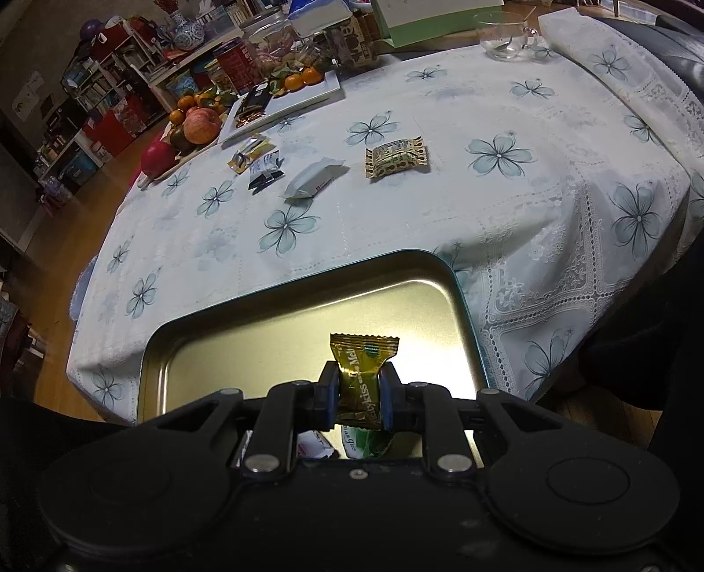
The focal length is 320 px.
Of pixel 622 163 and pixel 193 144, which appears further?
pixel 193 144

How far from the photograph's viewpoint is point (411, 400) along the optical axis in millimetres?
96

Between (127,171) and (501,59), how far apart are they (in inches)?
93.49

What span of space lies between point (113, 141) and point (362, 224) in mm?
3189

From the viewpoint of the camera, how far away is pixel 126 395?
0.383 m

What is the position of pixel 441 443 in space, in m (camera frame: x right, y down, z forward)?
(0.017, 0.033, 0.063)

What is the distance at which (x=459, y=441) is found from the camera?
0.208ft

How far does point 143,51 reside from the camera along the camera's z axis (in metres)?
1.773

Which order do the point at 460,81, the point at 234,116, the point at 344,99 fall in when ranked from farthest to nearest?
the point at 234,116
the point at 344,99
the point at 460,81

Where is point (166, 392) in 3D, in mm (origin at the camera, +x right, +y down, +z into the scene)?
(-203, 108, 288)

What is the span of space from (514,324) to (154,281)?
17.78 inches

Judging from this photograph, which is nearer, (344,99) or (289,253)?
(289,253)

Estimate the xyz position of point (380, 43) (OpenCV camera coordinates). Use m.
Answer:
(0.040, -0.504, 0.539)

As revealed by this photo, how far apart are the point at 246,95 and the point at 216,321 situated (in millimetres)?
612

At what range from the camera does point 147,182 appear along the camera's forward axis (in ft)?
1.930

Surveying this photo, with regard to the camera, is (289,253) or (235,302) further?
(289,253)

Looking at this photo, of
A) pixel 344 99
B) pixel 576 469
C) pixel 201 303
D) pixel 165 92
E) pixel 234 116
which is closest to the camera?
pixel 576 469

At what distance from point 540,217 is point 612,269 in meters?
0.090

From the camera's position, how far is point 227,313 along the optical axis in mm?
287

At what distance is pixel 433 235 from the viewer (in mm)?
290

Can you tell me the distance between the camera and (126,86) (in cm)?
192.7

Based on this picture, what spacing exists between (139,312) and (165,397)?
16.8 centimetres

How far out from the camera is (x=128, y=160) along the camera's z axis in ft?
6.330
